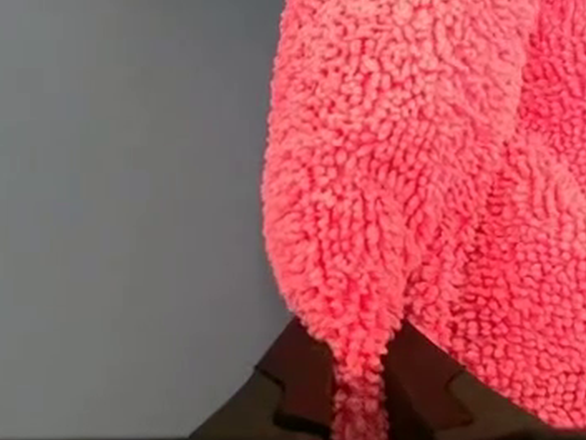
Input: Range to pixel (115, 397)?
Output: 4 in from the camera.
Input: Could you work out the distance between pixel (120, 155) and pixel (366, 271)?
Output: About 2 in apart.
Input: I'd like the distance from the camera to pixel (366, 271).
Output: Somewhere near 4 in.
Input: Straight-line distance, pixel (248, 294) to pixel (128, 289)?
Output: Somewhere around 1 in.
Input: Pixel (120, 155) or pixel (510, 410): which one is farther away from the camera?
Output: Probably pixel (120, 155).
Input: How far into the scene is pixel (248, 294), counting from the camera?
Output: Roughly 4 in from the viewpoint.
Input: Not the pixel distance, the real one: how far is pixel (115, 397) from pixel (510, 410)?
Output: I get 3 in.
